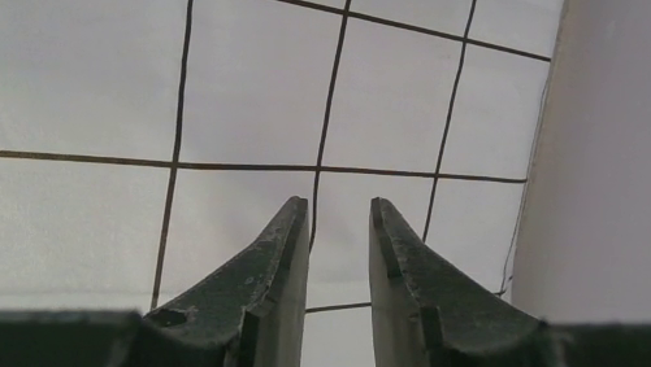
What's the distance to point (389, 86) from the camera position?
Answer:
Maybe 0.303 metres.
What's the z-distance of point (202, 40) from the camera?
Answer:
It's roughly 0.249 metres from the lens.
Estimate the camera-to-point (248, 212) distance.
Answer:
That's 0.282 metres.
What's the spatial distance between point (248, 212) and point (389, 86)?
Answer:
approx 0.101 metres
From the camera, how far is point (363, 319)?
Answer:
The camera is 0.338 metres from point (363, 319).
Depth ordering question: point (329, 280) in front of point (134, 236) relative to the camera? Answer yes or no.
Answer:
No.
